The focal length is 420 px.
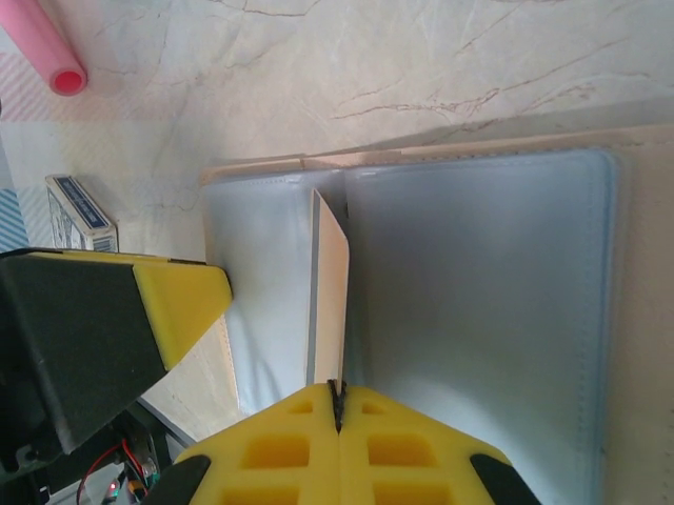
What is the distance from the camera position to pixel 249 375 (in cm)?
18.2

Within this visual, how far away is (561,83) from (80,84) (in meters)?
0.27

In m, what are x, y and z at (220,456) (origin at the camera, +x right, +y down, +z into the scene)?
(-0.017, 0.031, 0.063)

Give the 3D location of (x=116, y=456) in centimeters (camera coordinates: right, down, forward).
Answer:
(-18.5, 17.3, 35.1)

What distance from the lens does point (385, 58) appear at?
105 mm

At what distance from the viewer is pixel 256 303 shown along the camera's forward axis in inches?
6.46

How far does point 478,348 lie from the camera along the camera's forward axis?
0.10 meters

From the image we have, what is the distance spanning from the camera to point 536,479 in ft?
0.32

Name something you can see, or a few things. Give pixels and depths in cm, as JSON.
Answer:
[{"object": "gold-orange credit card", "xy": [331, 285], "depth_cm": 12.5}, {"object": "blue-patterned playing-card pack", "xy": [79, 216], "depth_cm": 27.7}]

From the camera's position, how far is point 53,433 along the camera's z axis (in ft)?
0.41

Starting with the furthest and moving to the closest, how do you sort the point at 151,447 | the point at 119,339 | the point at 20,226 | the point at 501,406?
1. the point at 20,226
2. the point at 151,447
3. the point at 119,339
4. the point at 501,406

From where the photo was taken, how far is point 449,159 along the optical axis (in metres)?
0.10

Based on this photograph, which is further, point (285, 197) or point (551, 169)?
point (285, 197)

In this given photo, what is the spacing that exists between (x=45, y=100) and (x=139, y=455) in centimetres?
29.6

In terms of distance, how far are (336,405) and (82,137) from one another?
0.29 metres

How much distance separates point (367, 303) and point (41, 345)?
0.306ft

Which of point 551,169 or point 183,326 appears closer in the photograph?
point 551,169

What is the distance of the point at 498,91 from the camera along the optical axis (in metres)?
0.09
